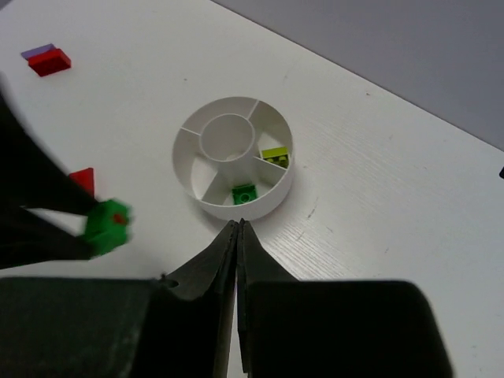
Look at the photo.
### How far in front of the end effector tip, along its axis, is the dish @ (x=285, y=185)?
15.9 cm

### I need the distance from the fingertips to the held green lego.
12.3 cm

